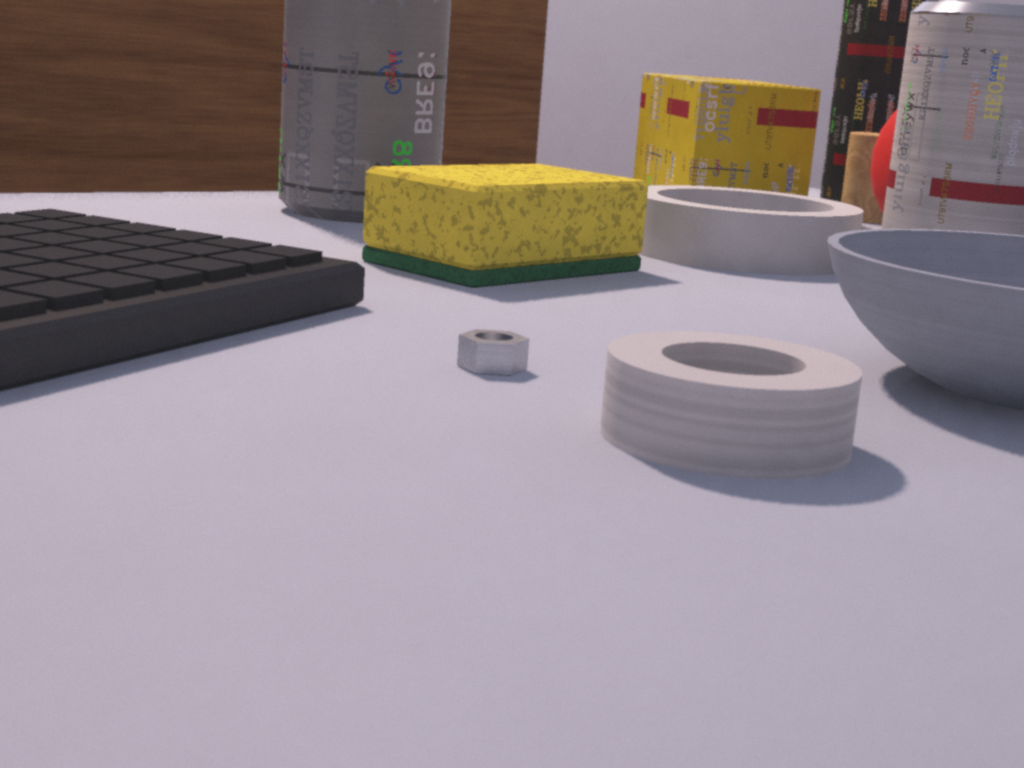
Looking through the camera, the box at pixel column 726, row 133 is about 29.2 inches away.
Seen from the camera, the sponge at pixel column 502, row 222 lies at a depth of 19.1 inches.
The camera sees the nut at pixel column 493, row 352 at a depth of 14.2 inches.
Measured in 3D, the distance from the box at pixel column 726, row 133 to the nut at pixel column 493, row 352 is 16.4 inches.
